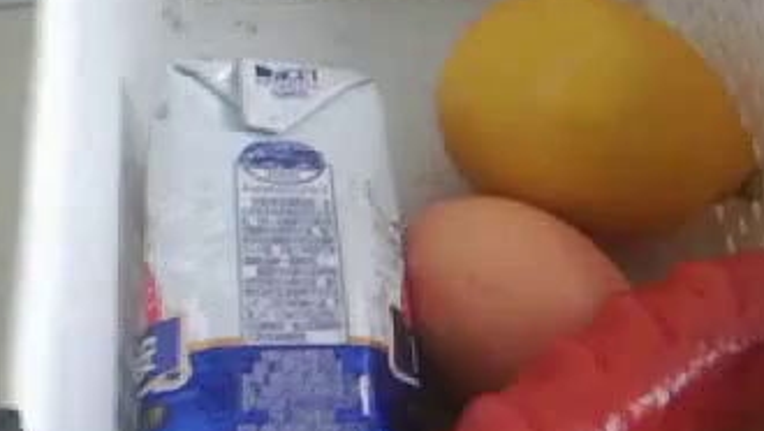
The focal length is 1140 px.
<question>Would a gripper nudging the egg at x=501, y=286 straight to the image's vertical midline push it right or left?</question>
<answer>Left</answer>
<question>As a diptych made by cutting this image in two, which panel omits the lemon, right or left?</question>
<answer>Left</answer>
<question>Which has less clearance from the photo's bottom edge, the egg at x=501, y=286 or the lemon?</question>
<answer>The egg</answer>
